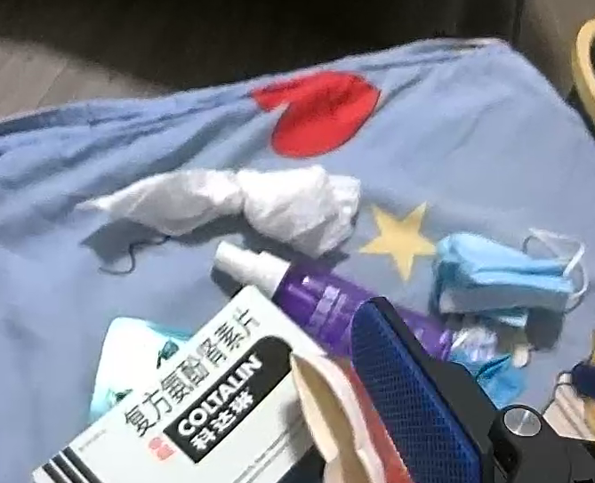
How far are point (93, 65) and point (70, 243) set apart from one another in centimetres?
48.7

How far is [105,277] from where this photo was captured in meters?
0.27

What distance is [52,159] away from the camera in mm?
281

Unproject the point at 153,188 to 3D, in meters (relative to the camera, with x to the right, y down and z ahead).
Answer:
(-0.073, -0.027, 0.272)

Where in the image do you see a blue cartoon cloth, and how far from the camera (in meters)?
(46, 212), 0.272 meters

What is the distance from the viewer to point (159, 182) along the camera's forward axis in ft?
0.90

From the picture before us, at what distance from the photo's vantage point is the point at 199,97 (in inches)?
13.27

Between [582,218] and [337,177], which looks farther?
[582,218]

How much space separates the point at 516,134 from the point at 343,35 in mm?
481

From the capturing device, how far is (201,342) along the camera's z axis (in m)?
0.23

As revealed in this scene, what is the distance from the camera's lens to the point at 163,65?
69.0 centimetres

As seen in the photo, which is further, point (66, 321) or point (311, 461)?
point (66, 321)

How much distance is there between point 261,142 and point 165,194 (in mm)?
76

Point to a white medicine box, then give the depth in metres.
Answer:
(181, 438), 0.211 metres

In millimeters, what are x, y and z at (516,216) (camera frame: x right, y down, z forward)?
(146, -11, 342)

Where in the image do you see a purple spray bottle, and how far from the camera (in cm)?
[313,290], 26.3 cm

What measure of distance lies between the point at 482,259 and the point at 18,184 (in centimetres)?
25.6

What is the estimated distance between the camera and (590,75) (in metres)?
0.40

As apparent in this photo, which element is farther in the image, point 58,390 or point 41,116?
point 41,116

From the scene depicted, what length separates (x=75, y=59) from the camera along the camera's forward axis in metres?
0.67

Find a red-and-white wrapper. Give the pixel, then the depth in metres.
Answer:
[357,462], 0.193 metres

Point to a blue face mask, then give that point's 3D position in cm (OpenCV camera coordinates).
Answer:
(502, 273), at (11.0, 2.0, 27.9)
